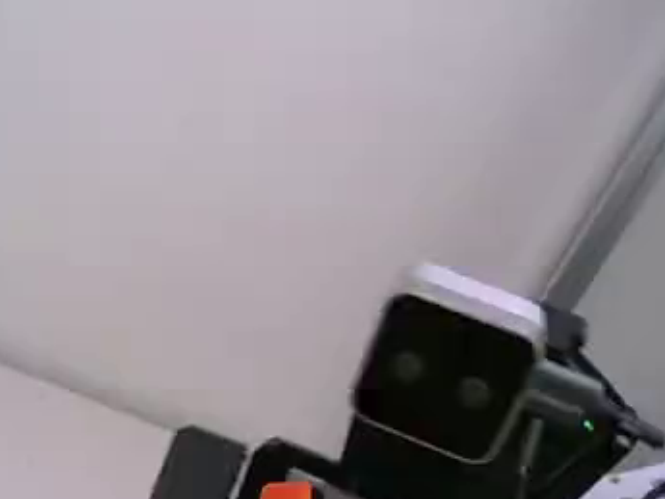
I want to know how far the point at [403, 255] is from the camera. Give it in centimetres. Round it. ~95 cm
distance the point at [640, 31] and the point at [403, 255]
Give it in centimetres. Round it. ~37 cm
If you stretched a string from the point at [282, 226] straight to the point at [122, 316], how long would it be? Give it in centimetres. Round it. ~23 cm
Compute the depth of the point at [640, 31] in camera coordinates. Give it in centimetres. Round it. ~90 cm
From the camera's viewpoint, is the point at [122, 316] closer in than the point at [436, 447]? No
how far the point at [191, 365] from the point at [436, 447]
Give it in centimetres. Round it. ~81 cm
Looking at this photo, what's the depth of the point at [282, 226]? Give it in centimetres. Round it. ~93 cm
